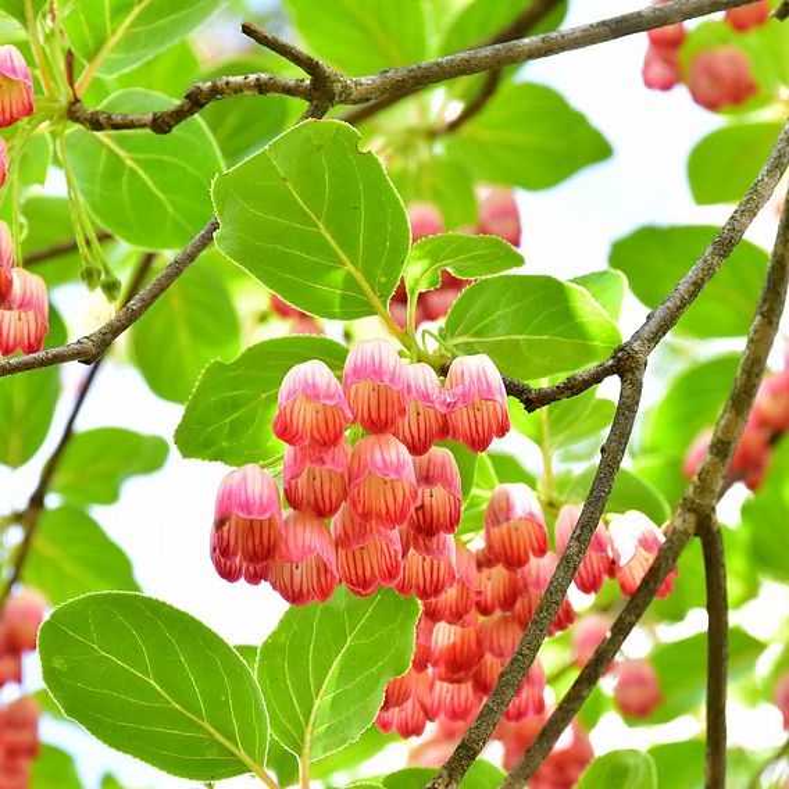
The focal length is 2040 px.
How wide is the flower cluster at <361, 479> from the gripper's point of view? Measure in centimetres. Maybe 2.9 cm.
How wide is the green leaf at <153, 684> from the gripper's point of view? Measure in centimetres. Maybe 1.8 cm.
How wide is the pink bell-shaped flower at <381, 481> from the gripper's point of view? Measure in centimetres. Maybe 0.7 cm.
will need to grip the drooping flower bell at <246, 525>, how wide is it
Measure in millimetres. Just about 8 mm.
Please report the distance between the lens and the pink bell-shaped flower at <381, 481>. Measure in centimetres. The depth is 22.6 cm.
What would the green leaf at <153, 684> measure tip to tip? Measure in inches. I'd guess 1.2 in.
